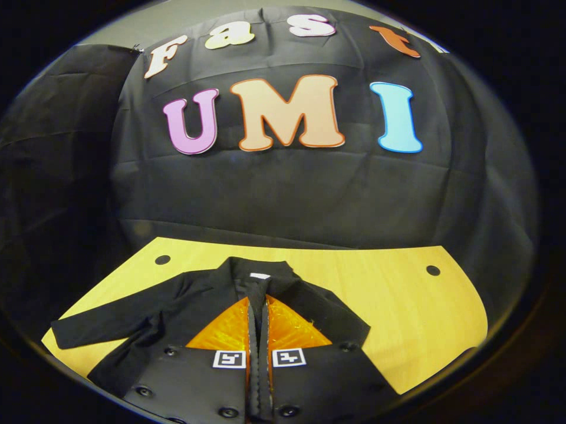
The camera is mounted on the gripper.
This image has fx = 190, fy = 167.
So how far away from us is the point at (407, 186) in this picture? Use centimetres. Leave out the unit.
56.4
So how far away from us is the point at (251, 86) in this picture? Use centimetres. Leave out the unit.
56.0
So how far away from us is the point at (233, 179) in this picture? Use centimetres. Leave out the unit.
72.0
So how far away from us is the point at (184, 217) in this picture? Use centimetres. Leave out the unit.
82.6
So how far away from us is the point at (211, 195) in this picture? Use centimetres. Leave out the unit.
76.3
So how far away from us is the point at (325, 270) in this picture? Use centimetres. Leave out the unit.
49.2
